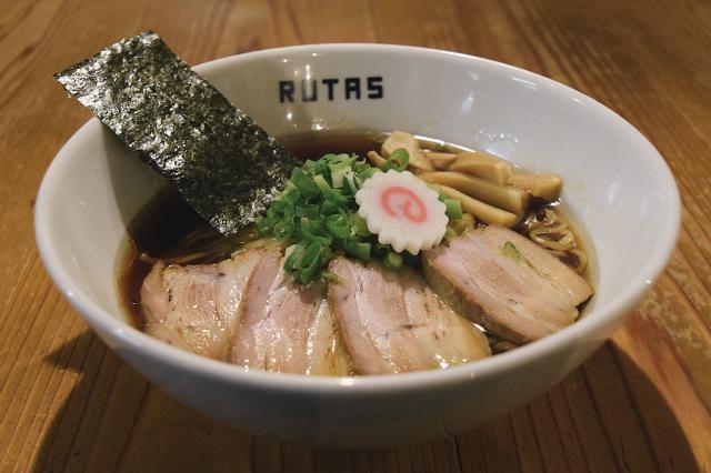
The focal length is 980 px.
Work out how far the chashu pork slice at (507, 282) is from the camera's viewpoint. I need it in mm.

Roughly 310 mm.

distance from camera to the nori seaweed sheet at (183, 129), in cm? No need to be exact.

Roughly 35 cm.

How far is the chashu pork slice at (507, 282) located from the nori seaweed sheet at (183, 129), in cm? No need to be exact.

Roughly 13 cm.

